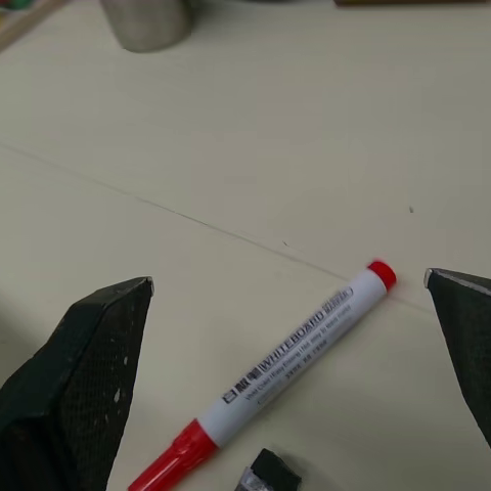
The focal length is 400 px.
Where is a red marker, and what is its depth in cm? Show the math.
Position in the image: (287, 368)
Edge pixels: (252, 370), (274, 395)
Size in the image = √((274 − 252)² + (395 − 370)²) = 33 px
Physical size ≈ 1.4 cm
Distance from the camera = focal length × physical size / size in the image = 400 × 1.4 / 33 = 17.0 cm
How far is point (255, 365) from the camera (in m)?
0.180
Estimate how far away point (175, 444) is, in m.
0.158
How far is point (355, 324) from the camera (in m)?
0.182
